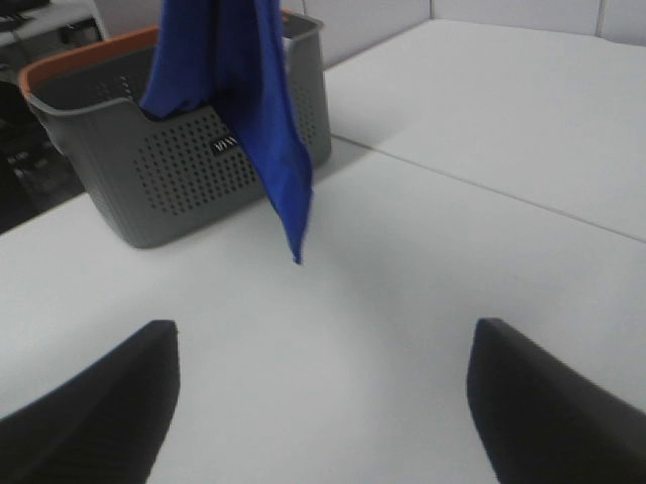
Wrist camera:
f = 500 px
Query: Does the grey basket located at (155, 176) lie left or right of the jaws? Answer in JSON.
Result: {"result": "left"}
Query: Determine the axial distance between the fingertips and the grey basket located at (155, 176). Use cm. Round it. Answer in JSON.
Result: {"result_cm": 38}
